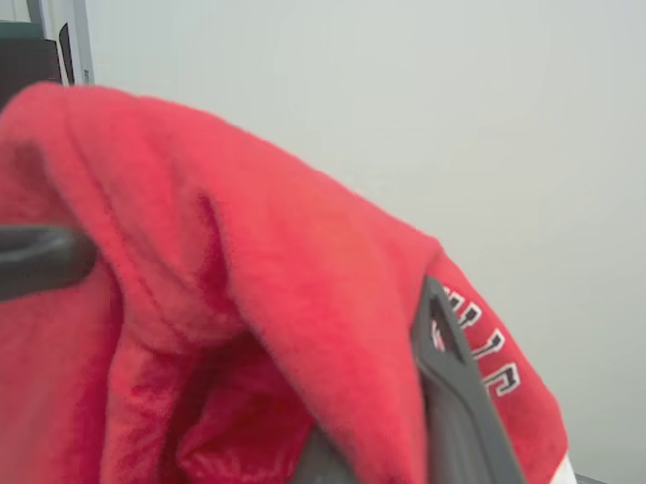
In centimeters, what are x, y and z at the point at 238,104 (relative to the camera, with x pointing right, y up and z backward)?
(-10.7, 17.7, -64.1)

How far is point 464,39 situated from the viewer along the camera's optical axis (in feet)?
1.562

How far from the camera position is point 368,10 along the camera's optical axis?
0.519 m

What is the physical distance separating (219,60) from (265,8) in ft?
0.311

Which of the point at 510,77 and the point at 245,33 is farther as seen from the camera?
the point at 245,33

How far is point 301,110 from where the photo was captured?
1.966 feet

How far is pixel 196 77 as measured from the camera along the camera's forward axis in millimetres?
660

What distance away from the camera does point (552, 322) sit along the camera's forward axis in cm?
52.2

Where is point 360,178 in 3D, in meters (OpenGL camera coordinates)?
(0.047, 0.080, -0.587)

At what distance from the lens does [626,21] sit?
15.65 inches

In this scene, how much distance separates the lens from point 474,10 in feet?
1.519

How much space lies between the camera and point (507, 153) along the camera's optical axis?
1.605 feet

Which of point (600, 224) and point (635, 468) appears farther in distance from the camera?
point (635, 468)

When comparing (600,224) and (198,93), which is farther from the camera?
(198,93)

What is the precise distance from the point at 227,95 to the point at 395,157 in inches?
9.46

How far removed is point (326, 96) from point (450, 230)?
0.219 metres

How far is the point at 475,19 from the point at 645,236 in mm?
290

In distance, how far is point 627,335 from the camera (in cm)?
48.3

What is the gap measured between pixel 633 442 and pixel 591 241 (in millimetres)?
281

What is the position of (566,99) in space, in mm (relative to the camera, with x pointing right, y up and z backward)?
(245, 147, -444)

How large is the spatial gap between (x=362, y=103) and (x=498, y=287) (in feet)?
0.900
